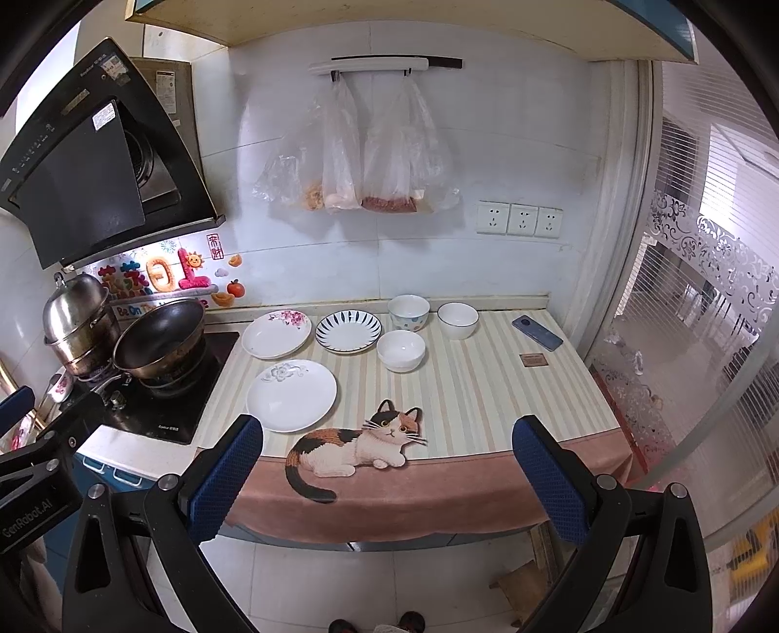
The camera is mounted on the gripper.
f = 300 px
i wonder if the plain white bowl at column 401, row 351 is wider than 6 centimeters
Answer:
yep
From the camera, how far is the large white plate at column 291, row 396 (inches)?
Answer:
25.2 inches
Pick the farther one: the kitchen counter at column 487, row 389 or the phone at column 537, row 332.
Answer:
the phone
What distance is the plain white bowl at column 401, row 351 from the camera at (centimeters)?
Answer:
73.2 centimeters
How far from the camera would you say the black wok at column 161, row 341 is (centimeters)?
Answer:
67.3 centimeters
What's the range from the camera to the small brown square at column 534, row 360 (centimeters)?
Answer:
70.6 centimeters
